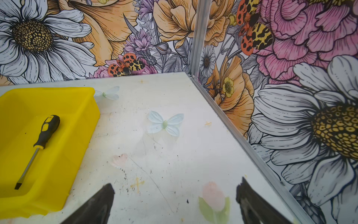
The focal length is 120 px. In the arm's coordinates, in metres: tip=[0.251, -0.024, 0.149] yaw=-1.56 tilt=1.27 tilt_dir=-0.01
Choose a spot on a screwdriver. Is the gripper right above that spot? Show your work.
Screwdriver: at (38, 143)
Where the gripper would land: (168, 222)
Error right in the picture: about -0.267 m
Error up in the picture: about 0.118 m
Picture right, in the arm's axes = (cos(yaw), sin(yaw)) = (cos(-1.56), sin(-1.56)) = (0.011, -1.000)
Picture up, in the arm's axes = (-sin(yaw), cos(yaw)) = (1.000, 0.011)
Move = error right * picture right + error up * picture up = -0.267 * (0.011, -1.000) + 0.118 * (1.000, 0.011) = (0.115, 0.268) m
New position = tip + move = (0.251, -0.024) + (0.115, 0.268) = (0.366, 0.244) m
Distance to move = sqrt(0.115^2 + 0.268^2) = 0.292 m
Lined up (within 0.02 m)? 0.292 >= 0.02, so no
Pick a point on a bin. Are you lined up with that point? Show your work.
Bin: at (63, 147)
Where the gripper would land: (168, 222)
Error right in the picture: about -0.165 m
Error up in the picture: about 0.078 m
Picture right, in the arm's axes = (cos(yaw), sin(yaw)) = (cos(-1.56), sin(-1.56)) = (0.011, -1.000)
Picture up, in the arm's axes = (-sin(yaw), cos(yaw)) = (1.000, 0.011)
Move = error right * picture right + error up * picture up = -0.165 * (0.011, -1.000) + 0.078 * (1.000, 0.011) = (0.076, 0.166) m
New position = tip + move = (0.251, -0.024) + (0.076, 0.166) = (0.327, 0.142) m
Distance to move = sqrt(0.076^2 + 0.166^2) = 0.183 m
Lined up (within 0.02 m)? 0.183 >= 0.02, so no
